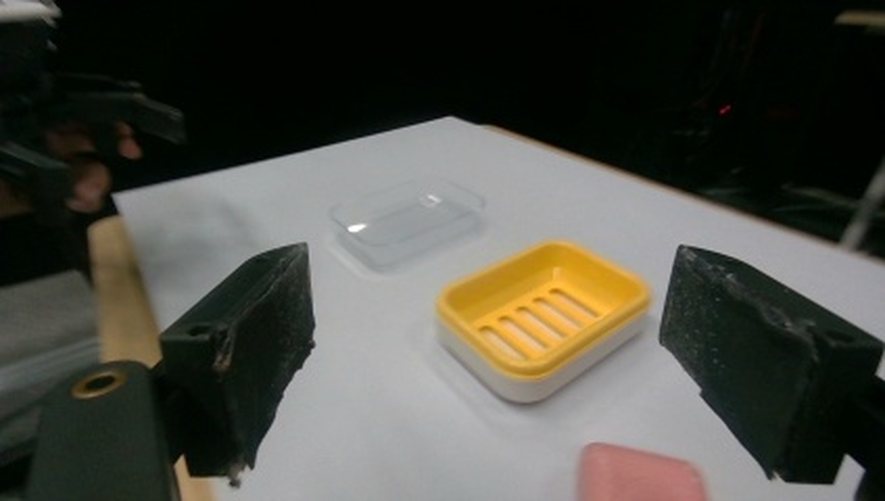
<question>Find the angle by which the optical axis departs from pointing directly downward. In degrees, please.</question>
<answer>58°</answer>
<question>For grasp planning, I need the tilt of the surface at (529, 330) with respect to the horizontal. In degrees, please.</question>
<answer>6°</answer>
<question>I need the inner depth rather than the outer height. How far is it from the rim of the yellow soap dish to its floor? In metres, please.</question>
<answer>0.028 m</answer>
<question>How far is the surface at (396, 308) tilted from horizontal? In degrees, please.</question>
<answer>0°</answer>
